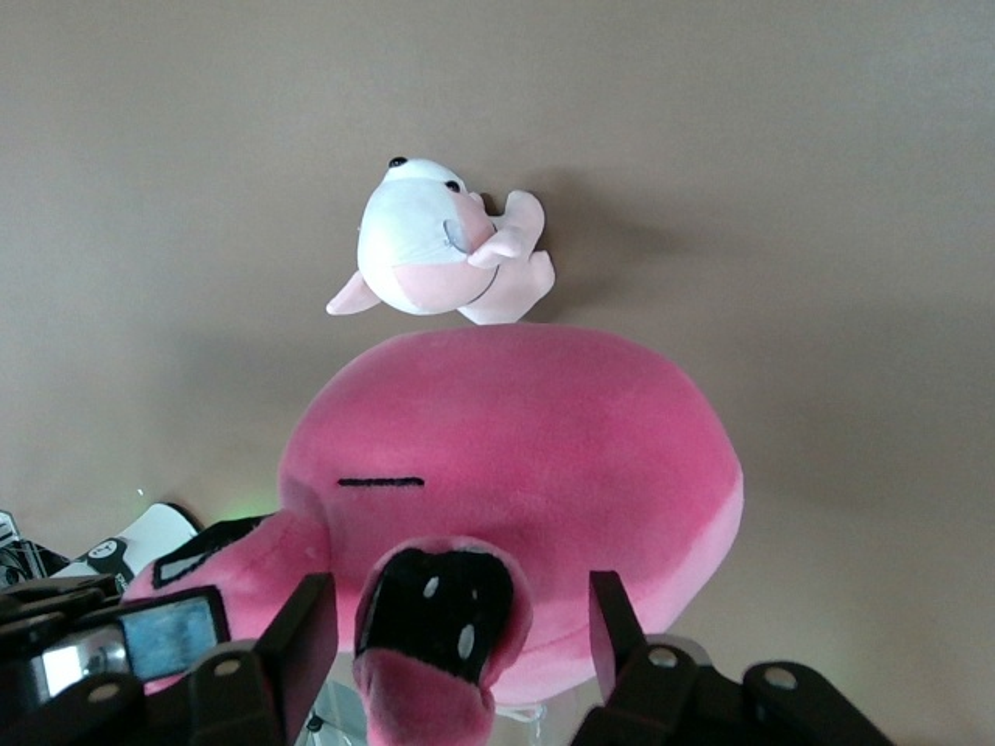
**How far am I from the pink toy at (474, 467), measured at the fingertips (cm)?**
The pink toy at (474, 467) is 4.2cm away.

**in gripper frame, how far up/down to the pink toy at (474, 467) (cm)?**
Move the gripper 2.7cm up.

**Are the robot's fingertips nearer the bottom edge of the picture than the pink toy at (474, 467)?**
Yes.

